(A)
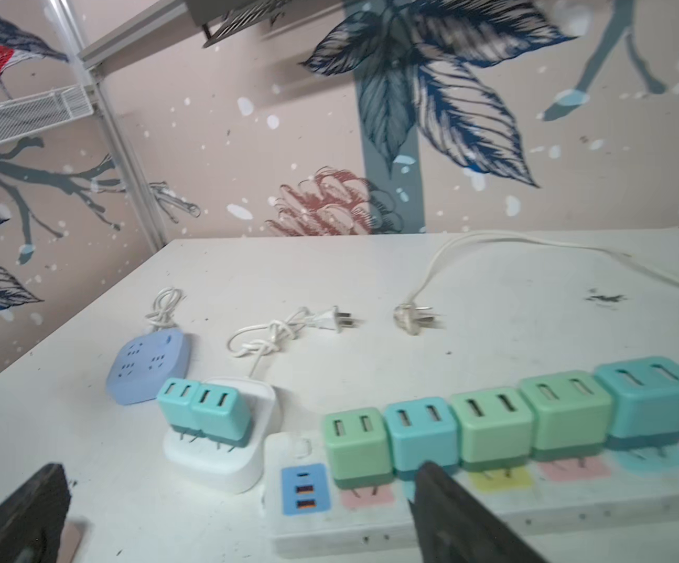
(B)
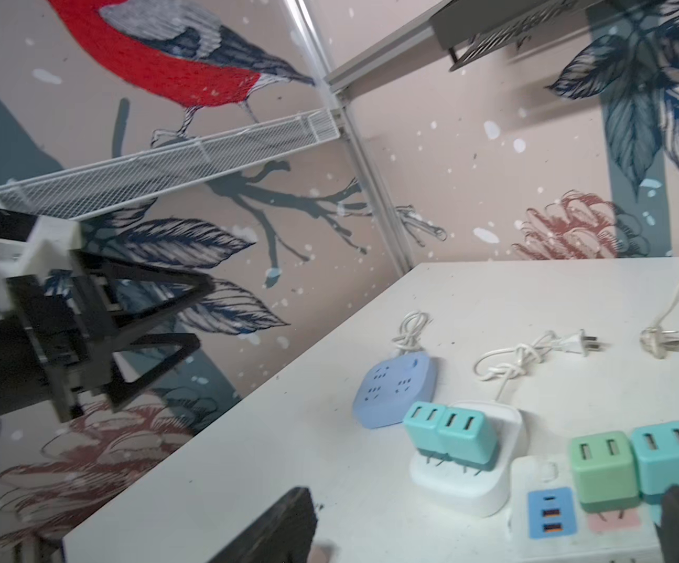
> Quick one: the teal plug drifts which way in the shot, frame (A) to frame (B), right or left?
right
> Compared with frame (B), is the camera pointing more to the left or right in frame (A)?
right
